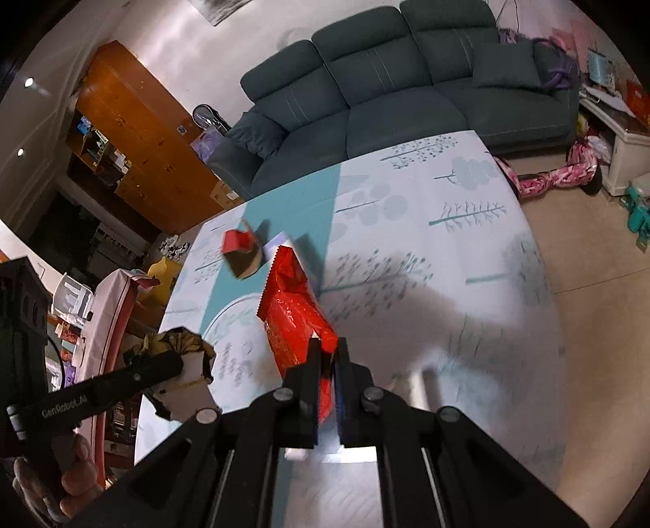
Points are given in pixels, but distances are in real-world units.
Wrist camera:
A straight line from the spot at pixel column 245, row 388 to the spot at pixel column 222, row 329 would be 4 inches long.
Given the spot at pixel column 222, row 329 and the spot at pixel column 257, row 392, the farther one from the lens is the spot at pixel column 222, row 329.
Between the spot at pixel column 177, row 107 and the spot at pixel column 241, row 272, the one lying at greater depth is the spot at pixel column 177, row 107.
